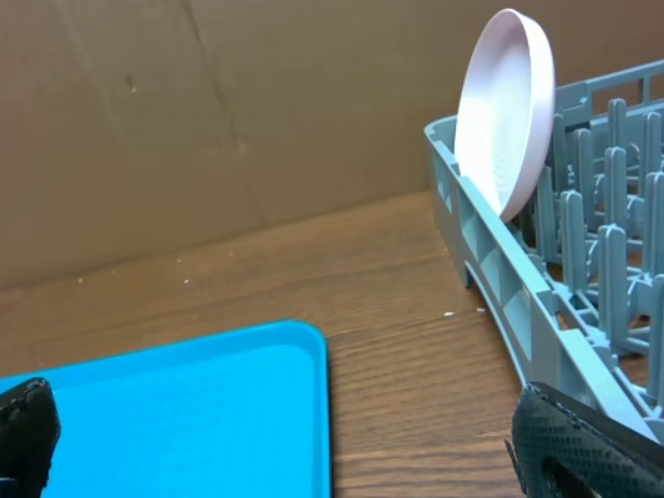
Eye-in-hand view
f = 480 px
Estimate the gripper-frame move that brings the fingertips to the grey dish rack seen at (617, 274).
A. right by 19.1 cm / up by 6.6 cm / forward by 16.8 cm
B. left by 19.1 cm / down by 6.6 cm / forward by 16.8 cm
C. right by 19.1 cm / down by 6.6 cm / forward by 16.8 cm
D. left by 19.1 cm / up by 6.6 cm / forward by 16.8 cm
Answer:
C
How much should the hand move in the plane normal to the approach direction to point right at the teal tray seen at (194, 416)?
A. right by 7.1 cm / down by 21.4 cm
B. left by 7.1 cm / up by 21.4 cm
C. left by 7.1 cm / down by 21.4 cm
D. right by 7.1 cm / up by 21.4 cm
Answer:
C
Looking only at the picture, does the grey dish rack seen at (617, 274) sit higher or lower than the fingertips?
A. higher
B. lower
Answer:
A
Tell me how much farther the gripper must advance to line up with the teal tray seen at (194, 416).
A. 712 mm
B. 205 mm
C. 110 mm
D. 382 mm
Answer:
B
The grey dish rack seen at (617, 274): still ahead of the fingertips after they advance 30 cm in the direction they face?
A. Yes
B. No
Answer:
B
